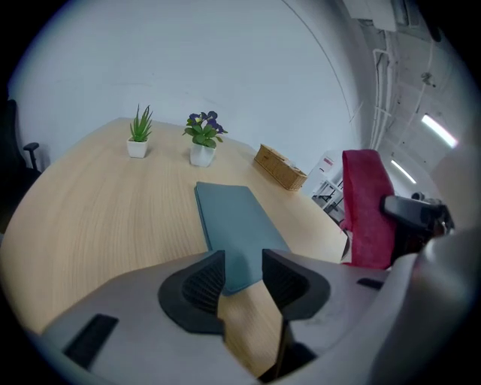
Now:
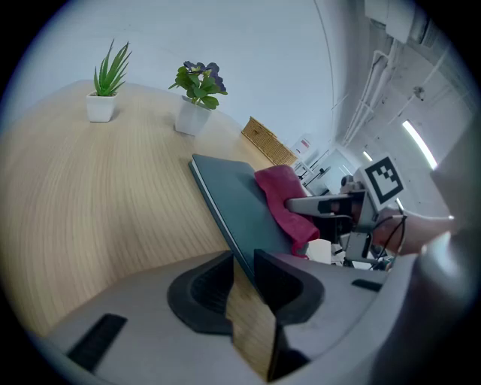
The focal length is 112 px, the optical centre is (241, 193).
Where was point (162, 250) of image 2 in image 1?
[163, 237]
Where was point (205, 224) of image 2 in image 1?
[194, 228]
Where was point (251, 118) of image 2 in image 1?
[261, 145]
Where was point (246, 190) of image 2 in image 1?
[236, 208]
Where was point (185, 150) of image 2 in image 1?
[194, 179]
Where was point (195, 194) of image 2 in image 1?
[193, 208]
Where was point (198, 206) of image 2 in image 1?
[193, 216]
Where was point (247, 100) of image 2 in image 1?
[262, 128]
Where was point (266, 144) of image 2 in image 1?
[275, 168]
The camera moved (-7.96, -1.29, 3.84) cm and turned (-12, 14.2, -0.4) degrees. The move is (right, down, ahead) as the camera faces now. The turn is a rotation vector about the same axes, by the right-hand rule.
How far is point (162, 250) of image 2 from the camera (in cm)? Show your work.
Match in image 1: (163, 237)
Lens distortion: too large to triangulate
Depth ≈ 8.0 cm
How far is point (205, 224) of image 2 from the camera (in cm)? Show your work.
Match in image 1: (194, 228)
Lens distortion: small
With the camera's turn undone = (194, 228) rotated by (12, -14.2, 0.4) degrees = (160, 206)
Shift in x = 160 - 205 = -45 px
Pixels from centre = 160 - 241 = -81 px
Depth = (focal length × move right - pixels from centre × move ahead) / shift = (112 × (-7.96) - (-81) × 3.84) / (-45) = (-891.52 - (-311.04)) / (-45) = -580.48 / (-45) = 12.9 cm
